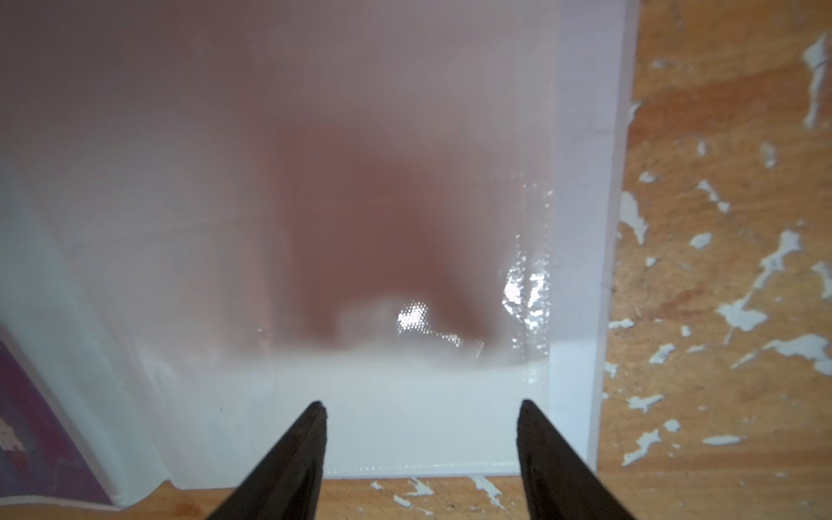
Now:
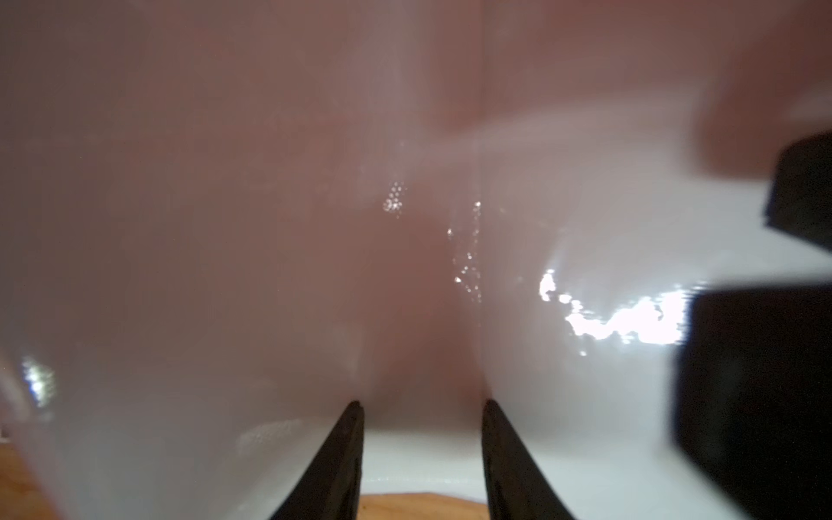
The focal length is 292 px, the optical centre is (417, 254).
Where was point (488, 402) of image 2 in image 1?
on the gripper
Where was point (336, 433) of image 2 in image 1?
on the gripper
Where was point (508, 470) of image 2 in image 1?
on the gripper
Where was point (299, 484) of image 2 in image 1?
on the gripper
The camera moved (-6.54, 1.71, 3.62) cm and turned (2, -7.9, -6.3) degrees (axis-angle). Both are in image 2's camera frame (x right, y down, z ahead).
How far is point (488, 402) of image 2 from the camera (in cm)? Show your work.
In image 1: it moves with the camera, so can't triangulate
Estimated depth ≈ 9.2 cm
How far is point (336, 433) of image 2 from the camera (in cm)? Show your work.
In image 1: it moves with the camera, so can't triangulate
Estimated depth ≈ 7.9 cm
